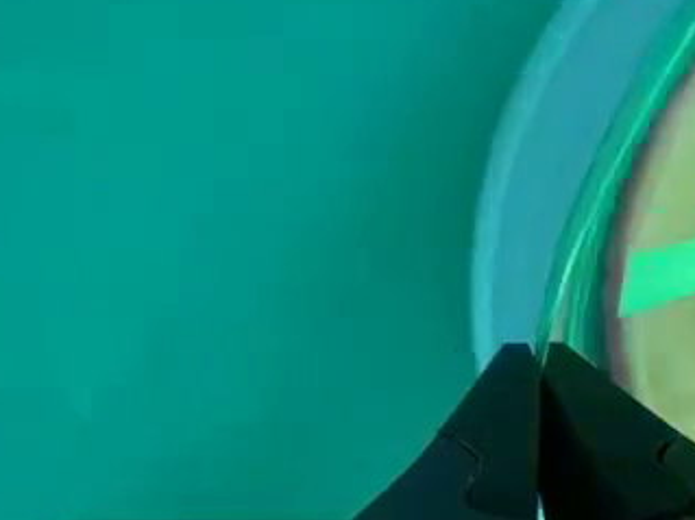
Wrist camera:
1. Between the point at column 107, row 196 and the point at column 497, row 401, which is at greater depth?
point at column 107, row 196
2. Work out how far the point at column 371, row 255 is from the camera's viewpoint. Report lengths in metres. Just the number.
0.209
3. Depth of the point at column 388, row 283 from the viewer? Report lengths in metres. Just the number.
0.210
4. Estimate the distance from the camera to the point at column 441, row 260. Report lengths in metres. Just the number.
0.208
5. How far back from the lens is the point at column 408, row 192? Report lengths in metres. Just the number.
0.205
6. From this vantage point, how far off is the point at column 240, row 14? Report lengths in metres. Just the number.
0.201
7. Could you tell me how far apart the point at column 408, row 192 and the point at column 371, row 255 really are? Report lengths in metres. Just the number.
0.021
